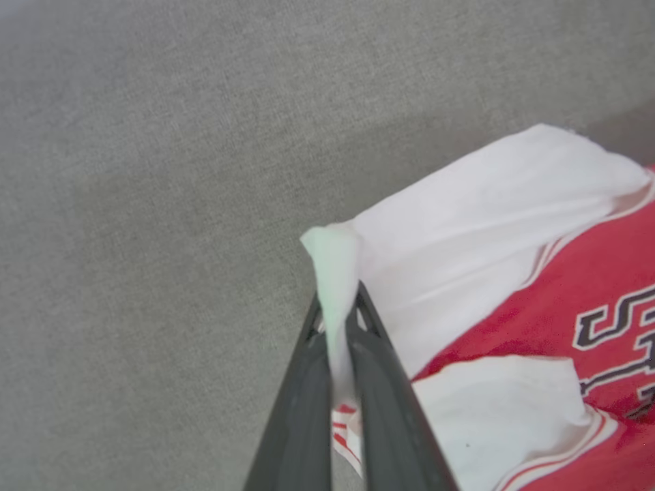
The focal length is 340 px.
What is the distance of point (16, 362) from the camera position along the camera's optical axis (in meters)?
0.21

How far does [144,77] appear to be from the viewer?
20.1cm

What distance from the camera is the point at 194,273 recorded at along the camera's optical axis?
202mm

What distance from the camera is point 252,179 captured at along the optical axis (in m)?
0.20

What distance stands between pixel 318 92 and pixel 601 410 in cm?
26.6

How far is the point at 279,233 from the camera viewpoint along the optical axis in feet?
0.65

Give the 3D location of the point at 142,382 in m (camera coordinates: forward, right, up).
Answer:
(0.209, -0.114, -0.084)

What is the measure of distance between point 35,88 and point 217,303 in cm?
18.0

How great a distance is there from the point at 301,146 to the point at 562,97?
0.16 metres

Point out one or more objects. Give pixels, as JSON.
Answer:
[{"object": "white sleeve", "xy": [488, 204]}]

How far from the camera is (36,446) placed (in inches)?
8.61

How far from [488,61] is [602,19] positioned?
82mm

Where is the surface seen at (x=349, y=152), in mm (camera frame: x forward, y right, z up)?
(193, 13, 55)

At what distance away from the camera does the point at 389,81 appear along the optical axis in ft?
0.63

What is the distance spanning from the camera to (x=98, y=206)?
0.20 meters
